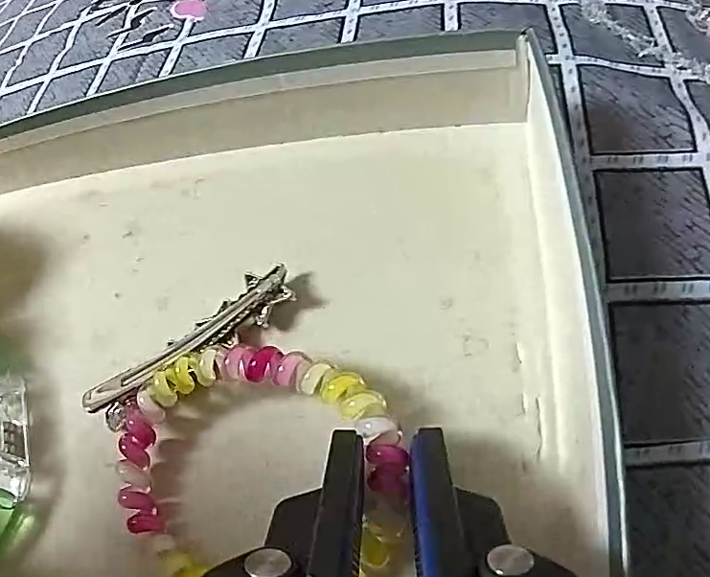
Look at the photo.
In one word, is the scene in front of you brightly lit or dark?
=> Bright
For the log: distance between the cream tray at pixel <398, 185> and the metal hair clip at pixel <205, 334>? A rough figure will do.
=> Straight line: 7 centimetres.
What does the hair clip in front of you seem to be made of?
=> Silvery metal
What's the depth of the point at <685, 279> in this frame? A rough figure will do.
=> Looks like 14 centimetres.
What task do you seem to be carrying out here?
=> Gripping a beaded-looking coil bracelet
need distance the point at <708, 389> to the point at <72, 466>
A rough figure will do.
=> Just about 17 centimetres.
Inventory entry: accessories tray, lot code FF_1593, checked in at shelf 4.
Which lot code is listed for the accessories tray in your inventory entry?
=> The lot code listed is FF_1593.
